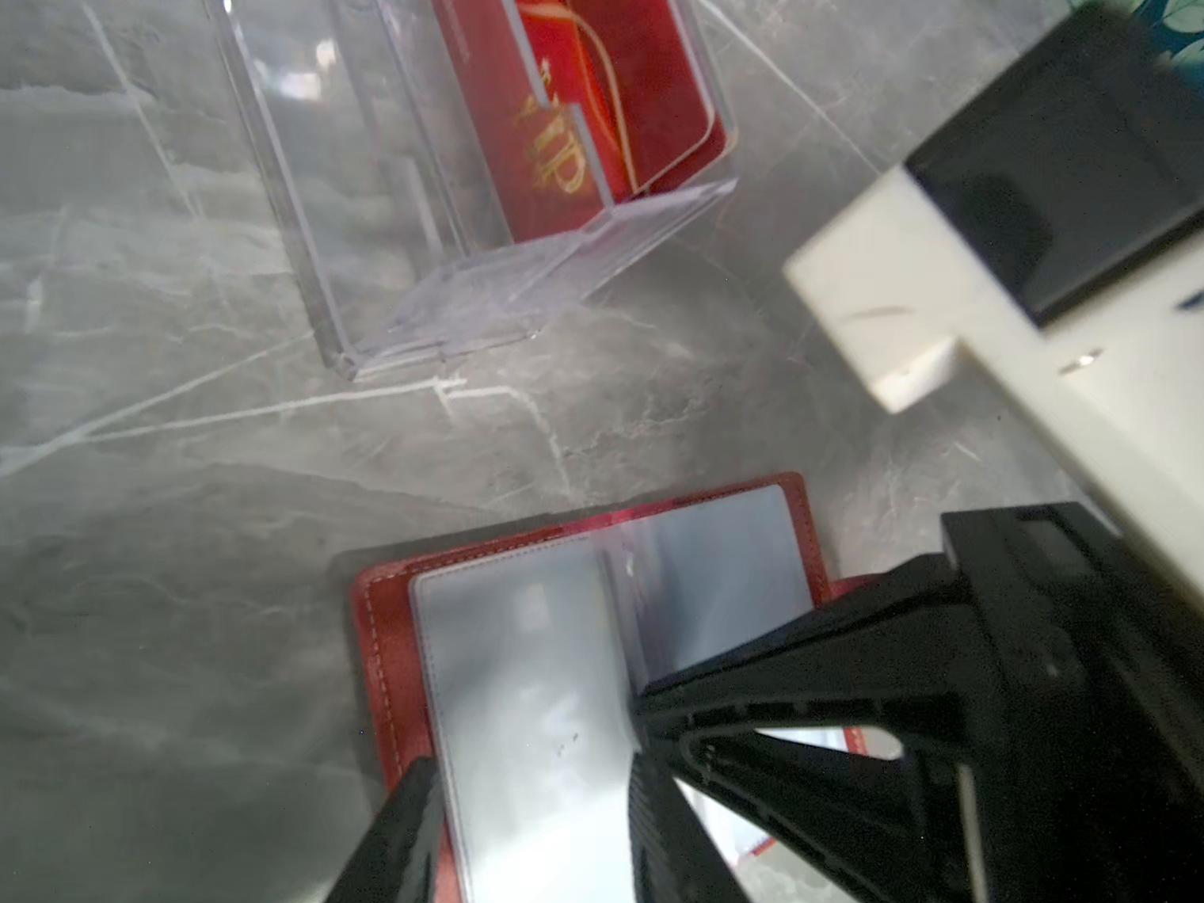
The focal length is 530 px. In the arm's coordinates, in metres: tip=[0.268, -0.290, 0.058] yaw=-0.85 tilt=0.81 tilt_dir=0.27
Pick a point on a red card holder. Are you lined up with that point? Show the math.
Red card holder: pixel (377, 650)
Going straight down, the gripper lands at: (462, 733)
Gap right in the image: about -0.023 m
Gap up in the image: about 0.019 m
Image right, in the arm's axes = (cos(yaw), sin(yaw)) = (cos(-0.85), sin(-0.85)) = (0.660, -0.751)
Image up, in the arm's axes = (-sin(yaw), cos(yaw)) = (0.751, 0.660)
Move = gap right * image right + gap up * image up = -0.023 * (0.660, -0.751) + 0.019 * (0.751, 0.660) = (-0.001, 0.030) m
Goal = tip + move = (0.268, -0.290) + (-0.001, 0.030) = (0.267, -0.260) m
Length of the move = sqrt((-0.001)^2 + 0.030^2) = 0.030 m
Lined up (within 0.02 m)? 0.030 >= 0.02, so no
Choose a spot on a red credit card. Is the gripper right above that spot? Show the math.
Red credit card: pixel (575, 108)
Going straight down, the gripper lands at: (462, 733)
Gap right in the image: about 0.004 m
Gap up in the image: about 0.131 m
Image right, in the arm's axes = (cos(yaw), sin(yaw)) = (cos(-0.85), sin(-0.85)) = (0.660, -0.751)
Image up, in the arm's axes = (-sin(yaw), cos(yaw)) = (0.751, 0.660)
Move = gap right * image right + gap up * image up = 0.004 * (0.660, -0.751) + 0.131 * (0.751, 0.660) = (0.101, 0.083) m
Goal = tip + move = (0.268, -0.290) + (0.101, 0.083) = (0.369, -0.207) m
Length of the move = sqrt(0.101^2 + 0.083^2) = 0.131 m
Lined up (within 0.02 m)? 0.131 >= 0.02, so no
